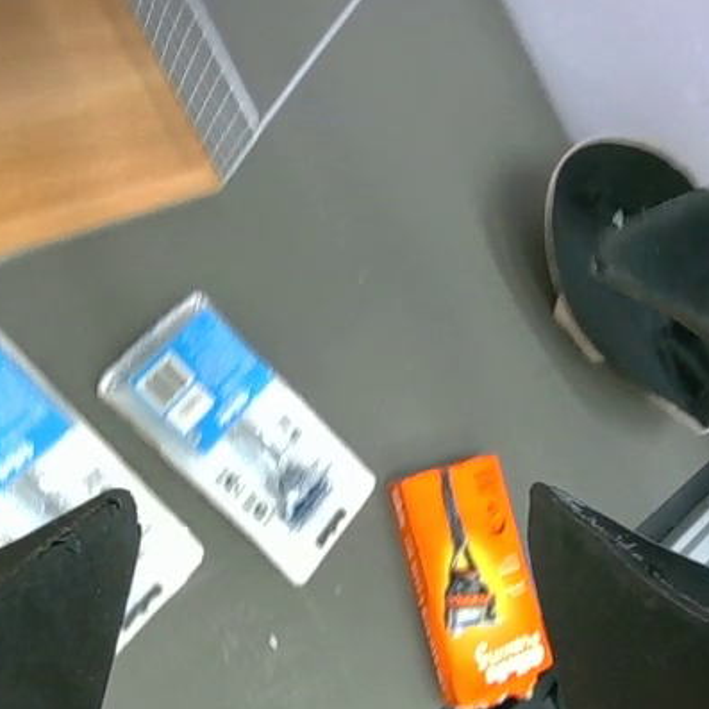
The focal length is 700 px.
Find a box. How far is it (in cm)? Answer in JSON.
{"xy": [468, 565], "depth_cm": 54.3}
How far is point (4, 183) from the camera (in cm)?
43.7
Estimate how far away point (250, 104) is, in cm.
45.6
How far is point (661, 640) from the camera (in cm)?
8.6
